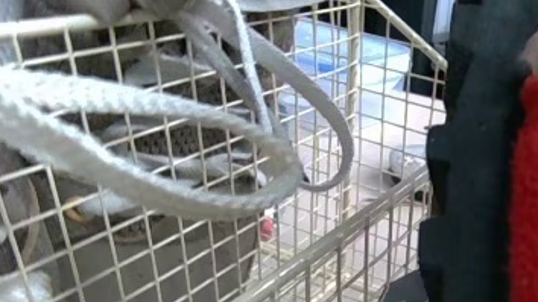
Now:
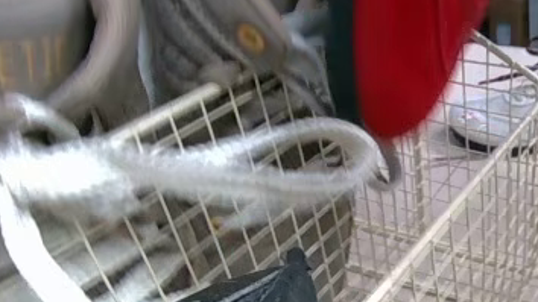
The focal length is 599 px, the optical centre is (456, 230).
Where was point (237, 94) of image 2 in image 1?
[122, 40]
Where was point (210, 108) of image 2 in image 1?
[79, 46]
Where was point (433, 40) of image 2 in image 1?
moved
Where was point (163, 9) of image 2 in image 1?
out of view
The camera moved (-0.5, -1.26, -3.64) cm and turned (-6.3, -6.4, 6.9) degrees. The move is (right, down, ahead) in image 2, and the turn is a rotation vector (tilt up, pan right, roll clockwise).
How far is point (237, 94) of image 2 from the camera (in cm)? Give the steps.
Same point in image 1: (122, 40)
Lens distortion: too large to triangulate
Depth ≈ 19.0 cm
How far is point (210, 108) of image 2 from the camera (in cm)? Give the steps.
Same point in image 1: (79, 46)
Lens distortion: too large to triangulate
Depth ≈ 18.4 cm
